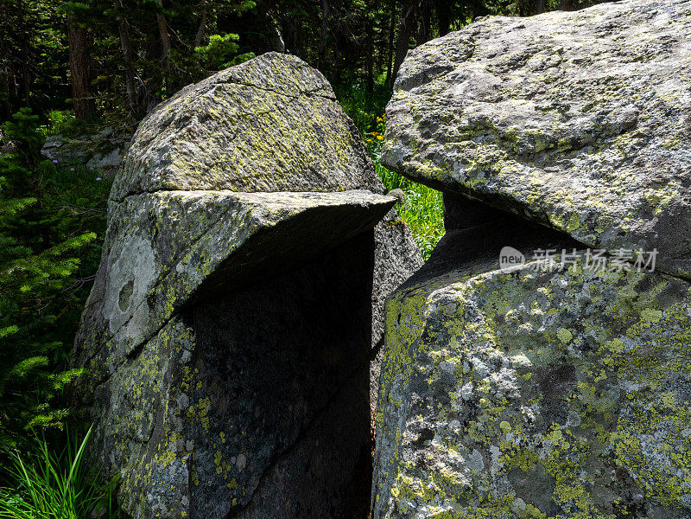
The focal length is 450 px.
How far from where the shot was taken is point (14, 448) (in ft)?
8.74

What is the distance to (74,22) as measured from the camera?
6160 millimetres

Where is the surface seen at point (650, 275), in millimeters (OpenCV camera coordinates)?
(1284, 67, 1882)

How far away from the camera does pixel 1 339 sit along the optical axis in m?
2.81

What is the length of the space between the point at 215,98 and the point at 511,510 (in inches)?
112

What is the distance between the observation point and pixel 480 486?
1.85 metres

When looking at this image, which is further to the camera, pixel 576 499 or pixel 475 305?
pixel 475 305

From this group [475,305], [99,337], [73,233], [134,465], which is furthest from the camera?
[73,233]

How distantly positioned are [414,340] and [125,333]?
5.86 feet

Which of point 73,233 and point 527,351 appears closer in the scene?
point 527,351

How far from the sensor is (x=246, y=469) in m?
2.61

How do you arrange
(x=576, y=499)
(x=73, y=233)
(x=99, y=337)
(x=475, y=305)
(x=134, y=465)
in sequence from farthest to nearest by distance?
(x=73, y=233)
(x=99, y=337)
(x=134, y=465)
(x=475, y=305)
(x=576, y=499)

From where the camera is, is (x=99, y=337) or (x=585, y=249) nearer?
(x=585, y=249)

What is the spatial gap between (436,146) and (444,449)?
1.52 metres

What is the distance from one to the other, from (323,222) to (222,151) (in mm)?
812

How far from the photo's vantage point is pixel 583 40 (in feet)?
8.48

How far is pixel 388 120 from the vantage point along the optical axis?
2.67 metres

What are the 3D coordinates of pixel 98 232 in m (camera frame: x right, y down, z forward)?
(-2.69, -0.30, 4.88)

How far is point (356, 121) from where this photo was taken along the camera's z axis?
11.1 metres

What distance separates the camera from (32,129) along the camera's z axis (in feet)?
12.0

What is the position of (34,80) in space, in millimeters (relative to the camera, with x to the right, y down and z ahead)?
(-11816, -6768, 16984)

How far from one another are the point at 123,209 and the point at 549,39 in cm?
293

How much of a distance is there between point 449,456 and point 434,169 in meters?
1.41
